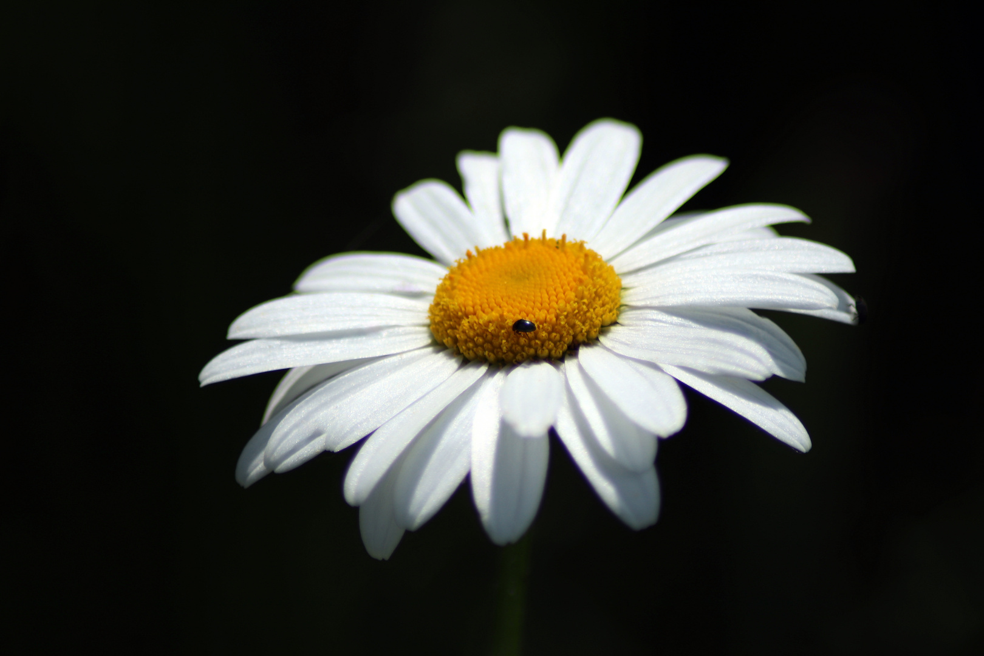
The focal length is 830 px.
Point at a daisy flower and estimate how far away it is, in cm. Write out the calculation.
Location: (529, 335)
Endpoints: (205, 379), (839, 252)
Apparent size = sqrt((839 - 205)^2 + (379 - 252)^2) = 647 px
Actual size: about 5.2 cm
Distance = focal length * actual size / apparent size = 830 * 5.2 / 647 = 6.7 cm
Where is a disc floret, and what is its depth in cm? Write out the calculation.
Location: (528, 297)
Endpoints: (429, 314), (620, 281)
Apparent size = sqrt((620 - 429)^2 + (314 - 281)^2) = 194 px
Actual size: about 1.6 cm
Distance = focal length * actual size / apparent size = 830 * 1.6 / 194 = 6.8 cm
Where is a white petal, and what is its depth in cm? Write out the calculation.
Location: (310, 351)
Endpoints: (201, 369), (430, 333)
Apparent size = sqrt((430 - 201)^2 + (369 - 333)^2) = 232 px
Actual size: about 1.9 cm
Distance = focal length * actual size / apparent size = 830 * 1.9 / 232 = 6.8 cm
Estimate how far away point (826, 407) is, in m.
0.10
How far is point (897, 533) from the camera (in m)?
0.09
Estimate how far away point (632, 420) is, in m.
0.05
